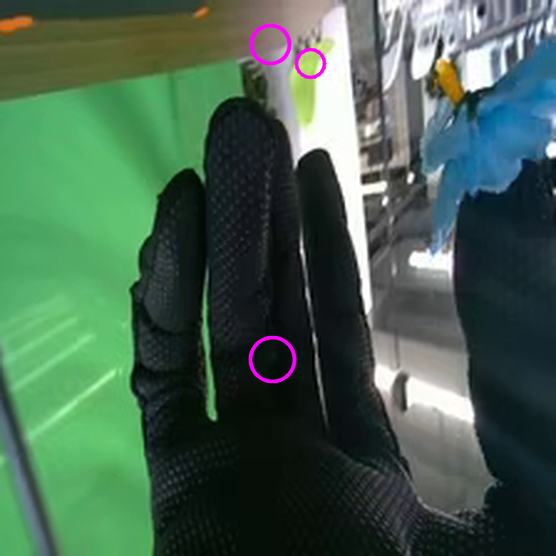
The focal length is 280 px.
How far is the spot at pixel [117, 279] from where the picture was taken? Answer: about 42.7 inches
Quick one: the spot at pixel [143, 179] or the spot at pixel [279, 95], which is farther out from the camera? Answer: the spot at pixel [279, 95]
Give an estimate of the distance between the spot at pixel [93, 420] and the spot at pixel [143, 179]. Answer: about 22.1 inches
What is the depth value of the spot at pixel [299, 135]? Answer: about 98.2 inches
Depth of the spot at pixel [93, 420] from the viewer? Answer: about 42.4 inches
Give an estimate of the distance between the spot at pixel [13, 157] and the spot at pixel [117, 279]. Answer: about 14.6 inches
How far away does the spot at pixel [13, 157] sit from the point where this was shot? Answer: about 35.6 inches
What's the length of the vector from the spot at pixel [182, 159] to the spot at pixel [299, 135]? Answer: about 58.7 inches
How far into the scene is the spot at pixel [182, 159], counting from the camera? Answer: about 46.8 inches
